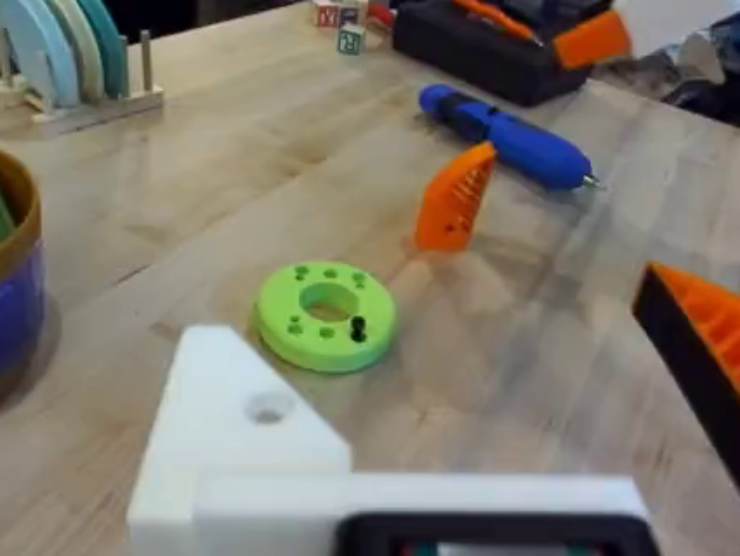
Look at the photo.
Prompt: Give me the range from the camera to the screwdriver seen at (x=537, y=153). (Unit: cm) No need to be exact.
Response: 60 centimeters

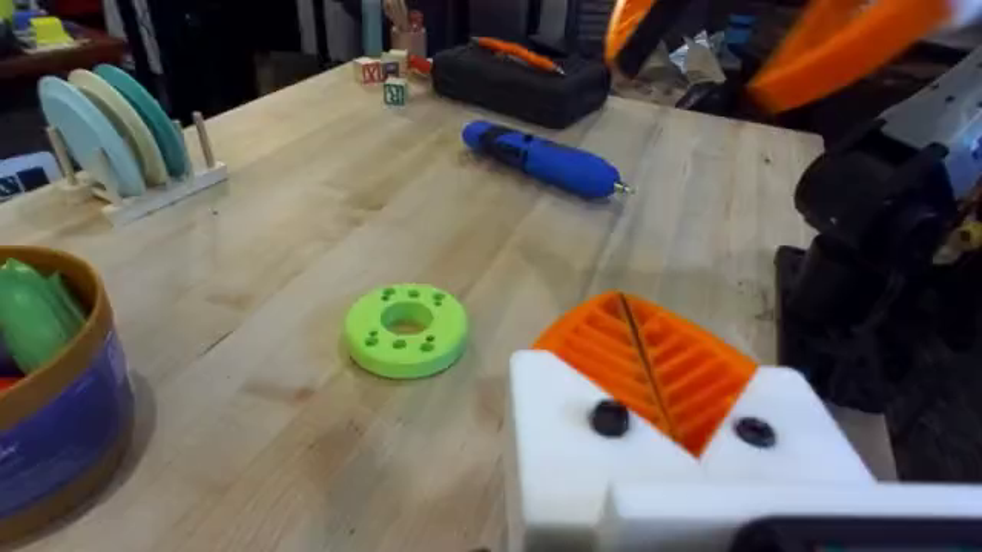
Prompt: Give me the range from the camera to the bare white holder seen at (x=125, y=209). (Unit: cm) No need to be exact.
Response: 51 centimeters

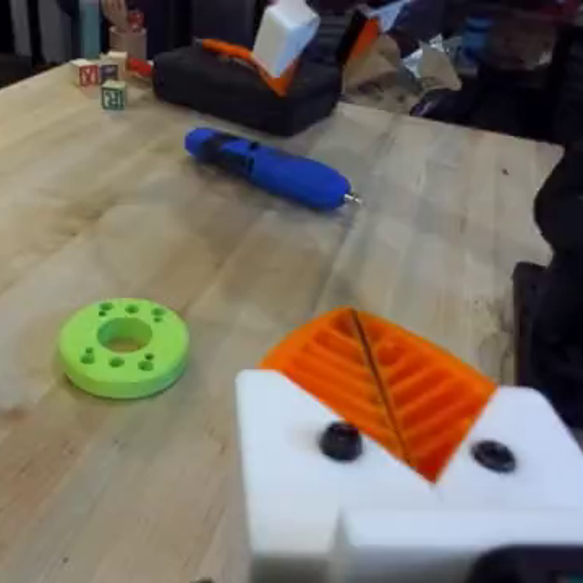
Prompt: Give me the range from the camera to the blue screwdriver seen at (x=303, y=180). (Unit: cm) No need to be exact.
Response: 60 centimeters

